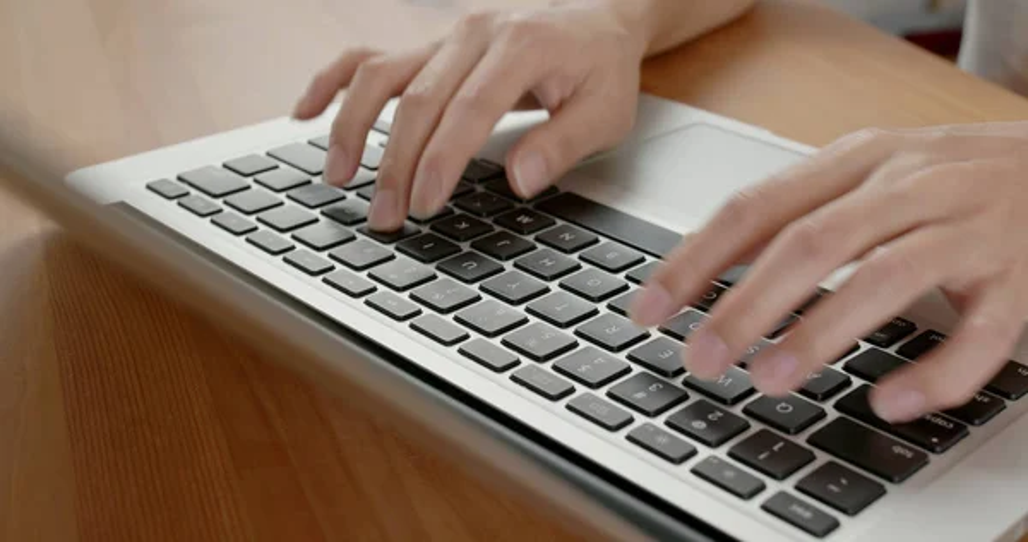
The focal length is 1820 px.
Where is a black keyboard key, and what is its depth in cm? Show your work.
Location: (610, 223)
Edges: (542, 201), (675, 246)
Size in pixels = sqrt((675 - 542)**2 + (246 - 201)**2) = 140 px
Real size ~ 6.0 cm
Distance from the camera = focal length * real size / size in pixels = 1820 * 6.0 / 140 = 78.0 cm
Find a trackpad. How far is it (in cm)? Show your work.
Location: (679, 174)
Edges: (566, 189), (802, 155)
Size in pixels = sqrt((802 - 566)**2 + (189 - 155)**2) = 238 px
Real size ~ 11.0 cm
Distance from the camera = focal length * real size / size in pixels = 1820 * 11.0 / 238 = 84.1 cm
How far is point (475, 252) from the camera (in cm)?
75.6
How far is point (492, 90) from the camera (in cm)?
84.1
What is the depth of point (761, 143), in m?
0.87
